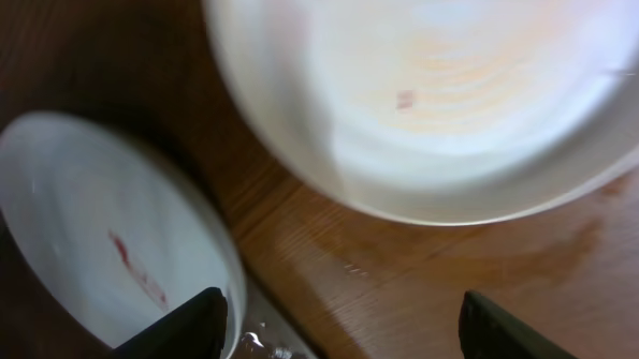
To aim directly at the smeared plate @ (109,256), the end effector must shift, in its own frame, down.
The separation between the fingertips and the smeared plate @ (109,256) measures 21.8 cm.
